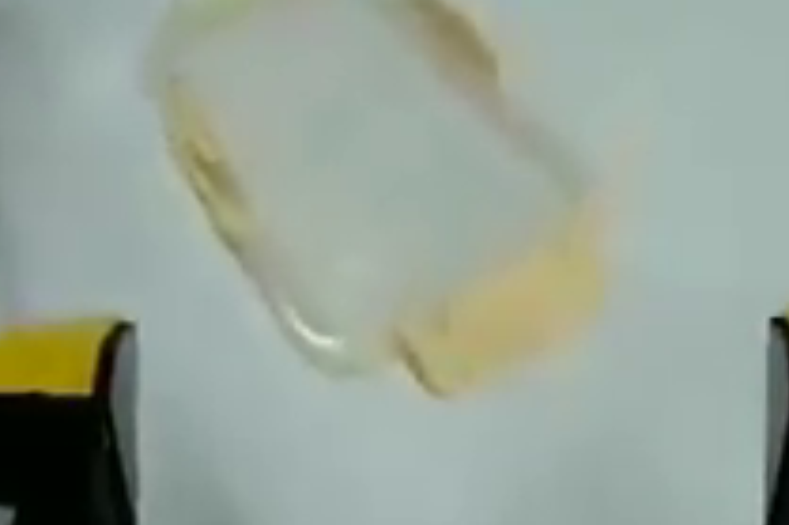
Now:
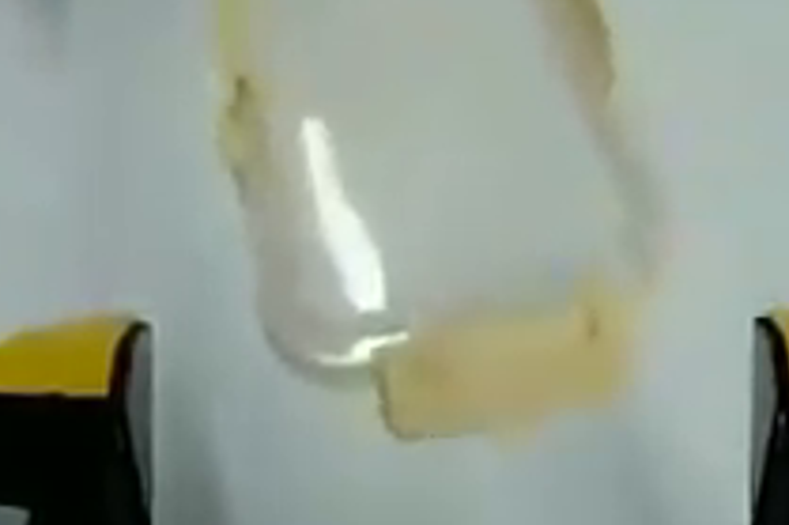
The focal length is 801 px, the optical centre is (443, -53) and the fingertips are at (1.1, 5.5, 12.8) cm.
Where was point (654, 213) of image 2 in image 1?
[588, 179]
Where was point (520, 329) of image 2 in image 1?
[504, 277]
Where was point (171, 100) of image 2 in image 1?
[155, 205]
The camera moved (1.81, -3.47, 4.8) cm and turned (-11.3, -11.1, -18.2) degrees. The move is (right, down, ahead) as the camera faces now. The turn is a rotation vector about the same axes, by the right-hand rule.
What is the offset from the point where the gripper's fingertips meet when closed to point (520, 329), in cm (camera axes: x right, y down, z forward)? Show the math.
In image 1: (504, 277)
Lens distortion: large, but it mostly cancels out here
With the camera's turn undone = (504, 277) rotated by (11.3, 11.1, 18.2) degrees = (574, 137)
Disparity in y = 137 - 329 = -192 px
Pixels from centre = 137 - (-53) = 190 px
Depth = (focal length * move down - pixels from centre * move ahead) / disparity = (801 * (-3.47) - 190 * 4.8) / (-192) = (-2779.47 - 912) / (-192) = -3691.47 / (-192) = 19.2 cm
Right of the camera: about 2.0 cm
Down from the camera: about 10.0 cm
From the fingertips = (right, down, depth) - fingertips = (2.0, 10.0, 19.2) - (1.1, 5.5, 12.8) = (0.9, 4.5, 6.4) cm
Would closing now pinch that exact spot? no
